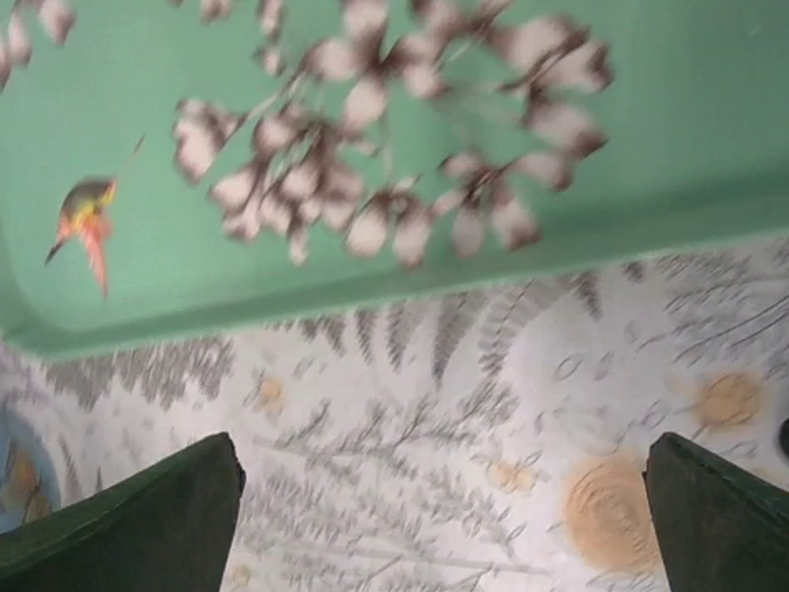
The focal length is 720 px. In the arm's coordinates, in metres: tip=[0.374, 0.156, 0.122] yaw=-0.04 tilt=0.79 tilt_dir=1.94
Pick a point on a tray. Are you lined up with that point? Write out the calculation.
Tray: at (738, 95)
Spot straight below the gripper: (568, 358)
Gap right in the image ≈ 0.052 m
Gap up in the image ≈ 0.086 m
Image right, in the arm's axes = (cos(yaw), sin(yaw)) = (cos(-0.04), sin(-0.04)) = (0.999, -0.040)
Image up, in the arm's axes = (-sin(yaw), cos(yaw)) = (0.040, 0.999)
Move = gap right × image right + gap up × image up = 0.052 × (0.999, -0.040) + 0.086 × (0.040, 0.999) = (0.055, 0.084) m
Target = tip + move = (0.374, 0.156) + (0.055, 0.084) = (0.429, 0.240) m
Distance to move = √(0.055² + 0.084²) = 0.100 m
Lined up (within 0.02 m)? 0.100 ≥ 0.02, so no
